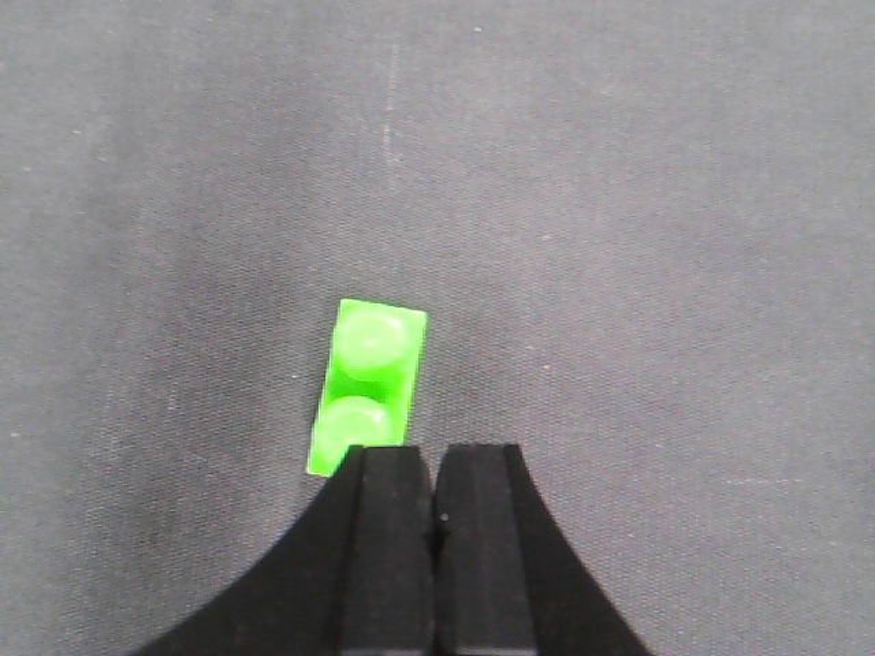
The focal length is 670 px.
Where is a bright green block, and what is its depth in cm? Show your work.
Pixel: (378, 338)
Edge pixels: (325, 384), (410, 401)
Apparent size = sqrt((410 - 325)^2 + (401 - 384)^2) = 87 px
Physical size ≈ 3.1 cm
Distance from the camera = focal length * physical size / apparent size = 670 * 3.1 / 87 = 23.9 cm
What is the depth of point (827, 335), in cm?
26.5
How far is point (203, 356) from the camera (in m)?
0.28
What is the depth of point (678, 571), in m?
0.26
